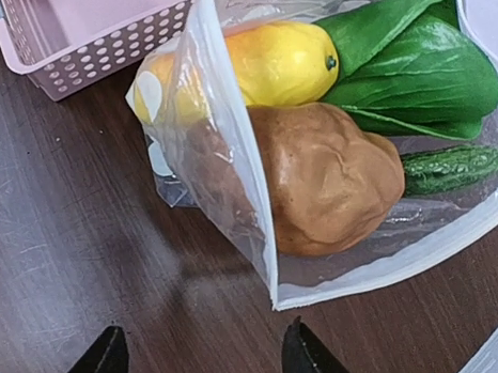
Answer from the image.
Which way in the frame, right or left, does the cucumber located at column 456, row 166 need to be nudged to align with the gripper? left
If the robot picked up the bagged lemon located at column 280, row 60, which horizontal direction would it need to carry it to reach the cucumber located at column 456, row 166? right
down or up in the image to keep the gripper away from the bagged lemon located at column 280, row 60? down
